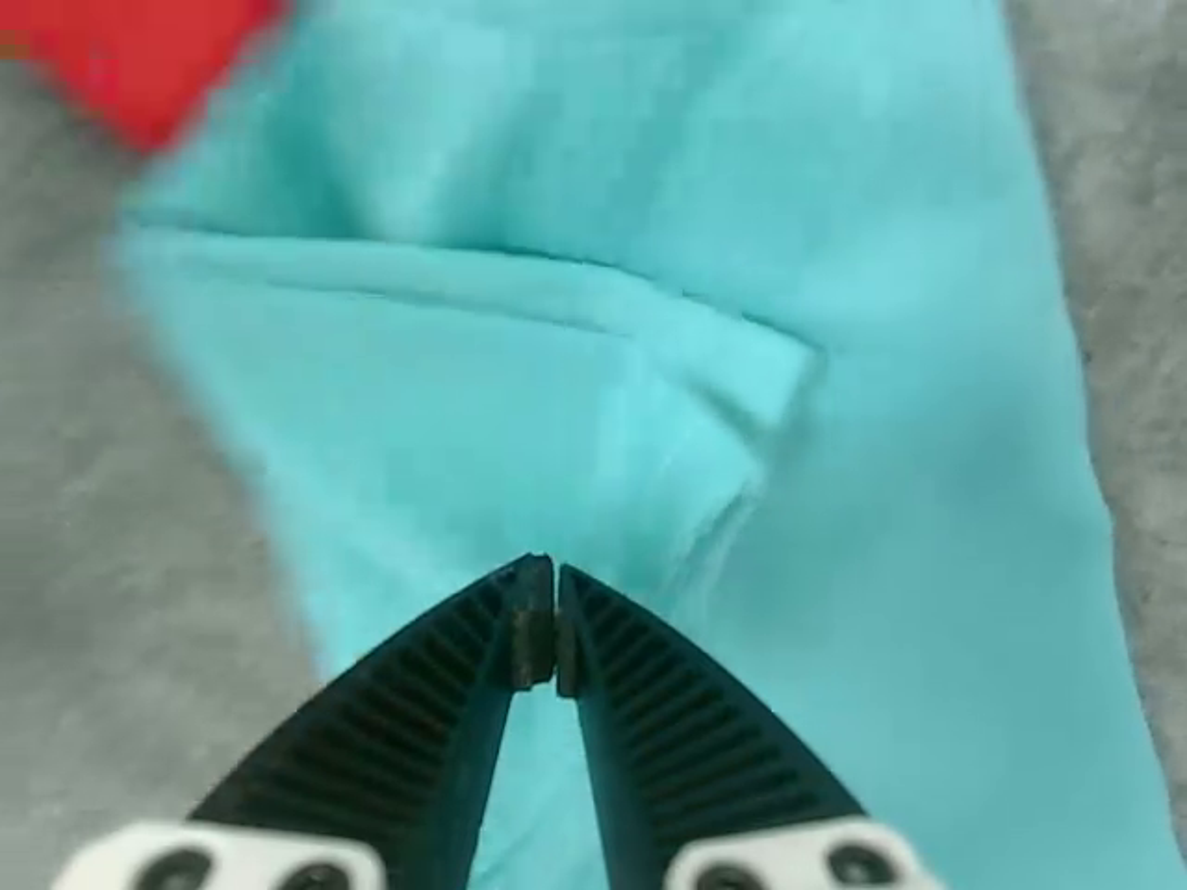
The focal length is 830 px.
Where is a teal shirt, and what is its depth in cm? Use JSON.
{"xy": [891, 371], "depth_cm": 13.2}
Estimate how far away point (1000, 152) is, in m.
0.12
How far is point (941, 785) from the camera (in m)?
0.17
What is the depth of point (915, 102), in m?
0.12
